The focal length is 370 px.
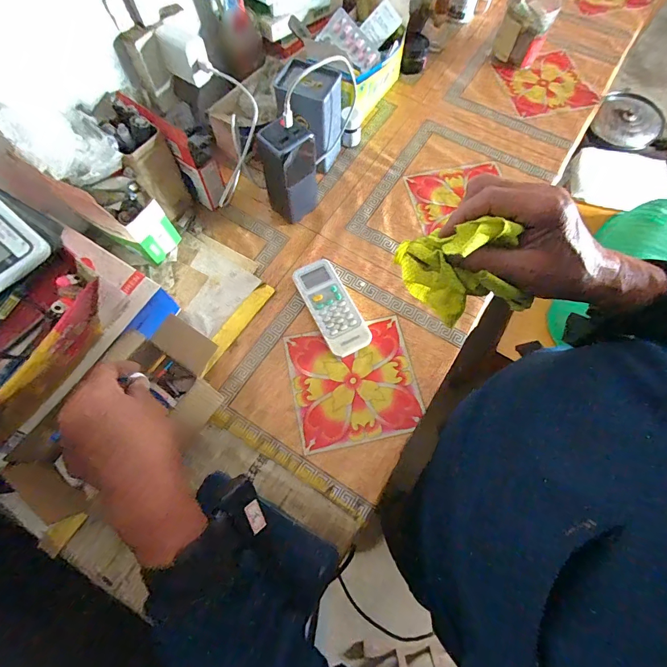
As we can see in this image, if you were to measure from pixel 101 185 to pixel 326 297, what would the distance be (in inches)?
11.64

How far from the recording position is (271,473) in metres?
0.43

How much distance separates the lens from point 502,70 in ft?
2.18

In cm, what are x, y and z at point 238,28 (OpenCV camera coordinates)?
(-13.4, -43.3, 53.0)

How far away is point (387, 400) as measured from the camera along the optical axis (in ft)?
1.53

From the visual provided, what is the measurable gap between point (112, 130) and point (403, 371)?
1.466 feet

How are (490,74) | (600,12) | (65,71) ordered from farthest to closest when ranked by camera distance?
(600,12)
(490,74)
(65,71)

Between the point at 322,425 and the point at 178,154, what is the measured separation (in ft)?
1.29

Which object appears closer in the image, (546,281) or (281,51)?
(546,281)

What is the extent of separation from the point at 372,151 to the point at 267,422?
1.487ft

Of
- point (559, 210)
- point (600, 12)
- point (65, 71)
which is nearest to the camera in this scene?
point (559, 210)

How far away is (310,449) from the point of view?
0.45m

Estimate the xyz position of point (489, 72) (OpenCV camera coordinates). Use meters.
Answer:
(0.271, -0.454, 0.651)

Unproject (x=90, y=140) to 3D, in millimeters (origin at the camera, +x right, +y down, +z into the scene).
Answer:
(-274, -217, 421)

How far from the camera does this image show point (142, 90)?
19.31 inches

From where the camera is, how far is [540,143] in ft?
2.02

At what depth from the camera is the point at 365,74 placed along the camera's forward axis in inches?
21.18

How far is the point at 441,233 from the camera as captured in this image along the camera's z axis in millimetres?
332

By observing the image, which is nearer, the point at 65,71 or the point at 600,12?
the point at 65,71

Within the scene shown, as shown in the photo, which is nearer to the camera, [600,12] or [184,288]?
[184,288]

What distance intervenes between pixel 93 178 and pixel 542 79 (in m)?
0.75

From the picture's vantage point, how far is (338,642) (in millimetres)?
1161

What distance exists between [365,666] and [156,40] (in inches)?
60.45
